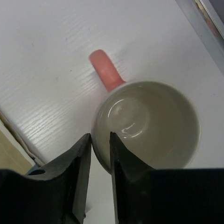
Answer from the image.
the depth at the point at (68, 191) in millimeters? -> Roughly 74 mm
Guess how far the cream mug at pixel (152, 121) is from the lens. Measure in millimeters. -> Roughly 185 mm
What is the Euclidean distance between the cream mug at pixel (152, 121) and the point at (68, 191) in millimeters? -> Roughly 127 mm
What's the distance from my viewpoint to the point at (198, 93) in millimeters? -> Roughly 243 mm
Looking from the camera, how much further away is the point at (31, 41) than the point at (50, 174) in millimeters? -> Roughly 150 mm
How far does the camera sit from the point at (219, 151) in millimeters? -> Roughly 251 mm
